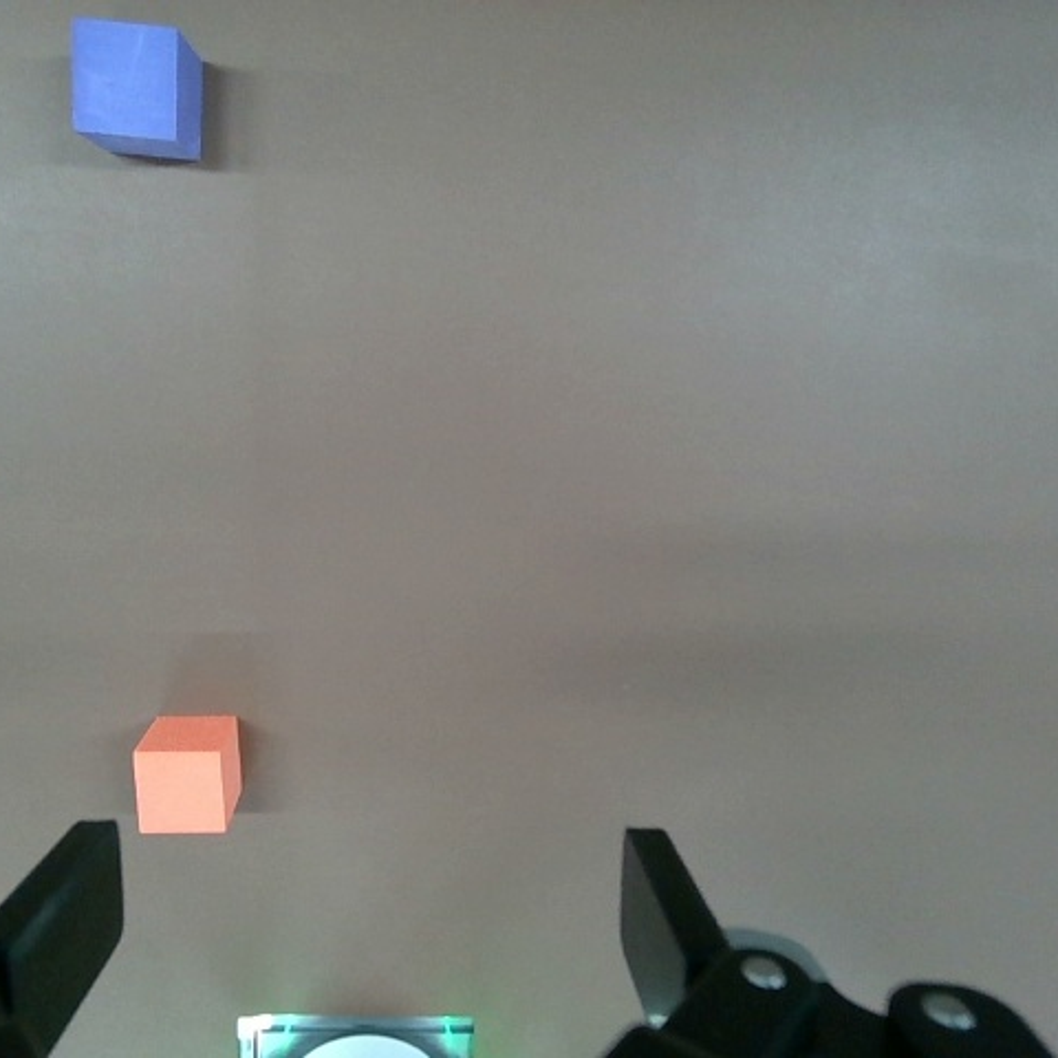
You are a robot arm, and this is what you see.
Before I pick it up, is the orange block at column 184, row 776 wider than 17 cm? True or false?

false

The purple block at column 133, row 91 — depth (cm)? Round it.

49 cm

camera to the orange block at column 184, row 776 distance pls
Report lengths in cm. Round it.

59 cm

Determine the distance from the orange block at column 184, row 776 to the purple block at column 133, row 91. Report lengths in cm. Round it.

43 cm

